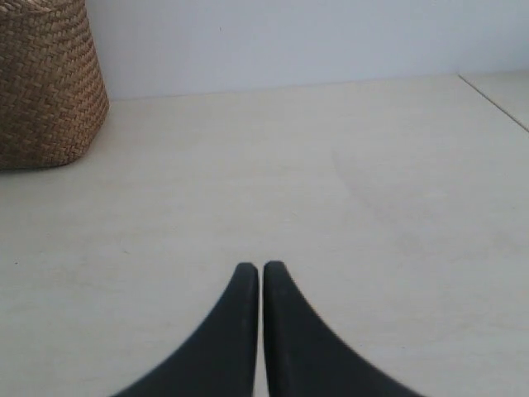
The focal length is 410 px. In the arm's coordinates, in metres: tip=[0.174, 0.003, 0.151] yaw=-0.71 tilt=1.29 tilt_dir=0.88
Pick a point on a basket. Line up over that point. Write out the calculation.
Basket: at (54, 99)
Where the gripper would land: below the picture
Gap right in the picture: about -0.236 m
Gap up in the picture: about 0.346 m
Picture right, in the arm's axes = (cos(yaw), sin(yaw)) = (cos(-0.71), sin(-0.71)) = (0.758, -0.652)
Picture up, in the arm's axes = (-sin(yaw), cos(yaw)) = (0.652, 0.758)
Move = gap right * picture right + gap up * picture up = -0.236 * (0.758, -0.652) + 0.346 * (0.652, 0.758) = (0.047, 0.416) m
Goal = tip + move = (0.174, 0.003) + (0.047, 0.416) = (0.221, 0.419) m
Length of the move = sqrt(0.047^2 + 0.416^2) = 0.419 m
Lined up to begin with (within 0.02 m)? 0.419 >= 0.02, so no
